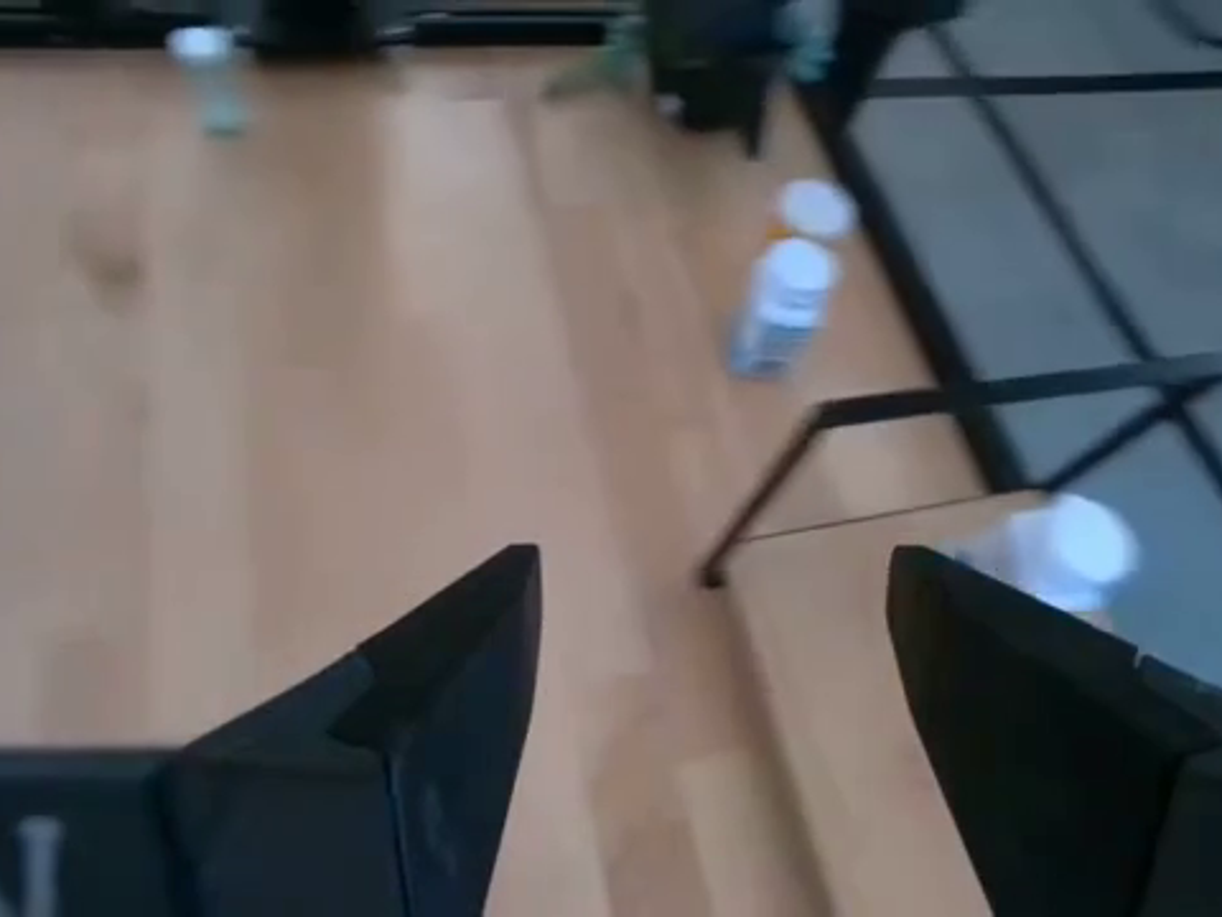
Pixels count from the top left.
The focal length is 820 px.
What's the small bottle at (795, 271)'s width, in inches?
1.8 in, roughly.
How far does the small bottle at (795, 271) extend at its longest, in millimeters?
Estimated 87 mm.
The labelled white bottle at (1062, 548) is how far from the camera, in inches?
Maybe 13.9 in.
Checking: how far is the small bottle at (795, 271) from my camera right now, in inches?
Close to 18.3 in.
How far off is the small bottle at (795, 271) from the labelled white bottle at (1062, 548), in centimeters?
roughly 20.5 cm
